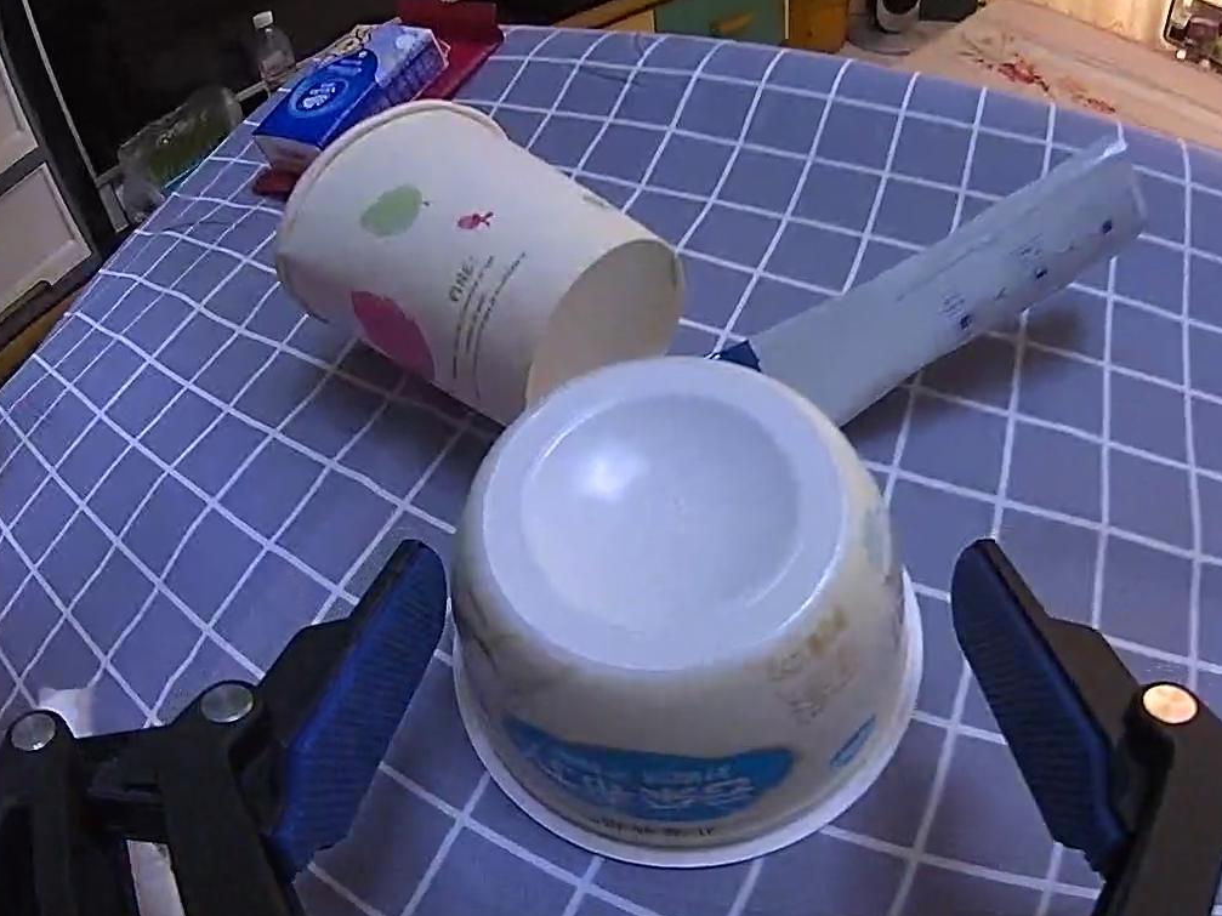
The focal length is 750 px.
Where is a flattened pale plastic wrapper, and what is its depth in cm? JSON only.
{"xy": [960, 292], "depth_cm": 17.7}
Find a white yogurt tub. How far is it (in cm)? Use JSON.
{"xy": [681, 596], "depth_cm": 9.9}
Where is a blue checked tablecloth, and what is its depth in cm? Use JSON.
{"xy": [1191, 535], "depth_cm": 15.5}
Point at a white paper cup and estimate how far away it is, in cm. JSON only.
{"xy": [462, 280], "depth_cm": 16.1}
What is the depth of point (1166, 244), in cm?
21.6
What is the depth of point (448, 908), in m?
0.11
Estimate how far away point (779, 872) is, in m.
0.12
